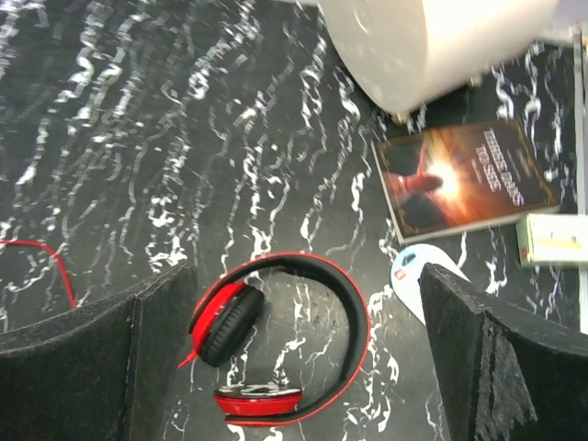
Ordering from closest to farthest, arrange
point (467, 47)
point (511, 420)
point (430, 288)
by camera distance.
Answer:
point (511, 420) → point (430, 288) → point (467, 47)

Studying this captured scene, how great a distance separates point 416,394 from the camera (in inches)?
16.97

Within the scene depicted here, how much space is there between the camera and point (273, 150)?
539 mm

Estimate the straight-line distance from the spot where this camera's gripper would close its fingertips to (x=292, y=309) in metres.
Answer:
0.333

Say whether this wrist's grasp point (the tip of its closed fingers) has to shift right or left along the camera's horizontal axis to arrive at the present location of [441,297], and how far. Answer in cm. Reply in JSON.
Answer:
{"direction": "right", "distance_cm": 4.1}

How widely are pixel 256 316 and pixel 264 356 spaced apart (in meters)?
0.046

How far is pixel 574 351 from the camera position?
0.205 ft

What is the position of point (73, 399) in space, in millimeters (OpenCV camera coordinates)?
(-42, 35, 80)

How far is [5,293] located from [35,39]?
1.239 ft

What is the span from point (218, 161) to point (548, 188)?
0.430 meters

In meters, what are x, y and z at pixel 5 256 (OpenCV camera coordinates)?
(-0.351, 0.044, 0.512)

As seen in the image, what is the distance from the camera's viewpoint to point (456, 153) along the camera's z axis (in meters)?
0.512

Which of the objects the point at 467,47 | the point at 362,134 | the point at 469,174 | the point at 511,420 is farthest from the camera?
the point at 362,134

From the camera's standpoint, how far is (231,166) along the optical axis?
0.535m

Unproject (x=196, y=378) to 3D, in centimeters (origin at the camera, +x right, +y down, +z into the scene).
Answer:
(-10.8, 17.7, 45.2)

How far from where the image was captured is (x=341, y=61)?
580 millimetres

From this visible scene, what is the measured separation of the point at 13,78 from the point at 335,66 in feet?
1.510

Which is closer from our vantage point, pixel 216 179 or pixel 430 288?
pixel 430 288

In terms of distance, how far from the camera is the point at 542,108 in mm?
537

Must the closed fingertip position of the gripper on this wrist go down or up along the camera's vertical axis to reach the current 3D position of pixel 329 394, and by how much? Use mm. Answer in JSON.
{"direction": "down", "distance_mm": 161}

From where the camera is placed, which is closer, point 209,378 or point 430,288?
point 430,288

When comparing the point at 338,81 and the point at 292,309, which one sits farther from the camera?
the point at 338,81

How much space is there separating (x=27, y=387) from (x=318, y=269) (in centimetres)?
38.8

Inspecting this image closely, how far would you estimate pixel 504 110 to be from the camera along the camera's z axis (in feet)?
1.767

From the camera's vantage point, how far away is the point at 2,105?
1.918 ft

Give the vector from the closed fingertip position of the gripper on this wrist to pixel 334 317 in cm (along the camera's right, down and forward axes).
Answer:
(4.4, 9.5, 31.5)

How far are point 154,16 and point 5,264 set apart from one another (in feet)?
1.327
